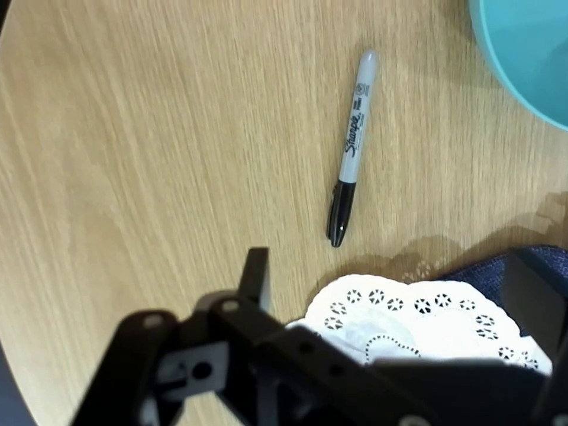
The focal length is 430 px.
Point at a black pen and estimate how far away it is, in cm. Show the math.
Location: (340, 209)
Edges: (333, 246), (370, 50)
Apparent span = √((370 - 333)² + (246 - 50)²) = 199 px
Actual span ≈ 13.6 cm
Distance from the camera = focal length × actual span / apparent span = 430 × 13.6 / 199 = 29.4 cm
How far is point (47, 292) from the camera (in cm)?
33.6
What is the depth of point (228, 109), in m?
0.289
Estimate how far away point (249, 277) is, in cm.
13.3
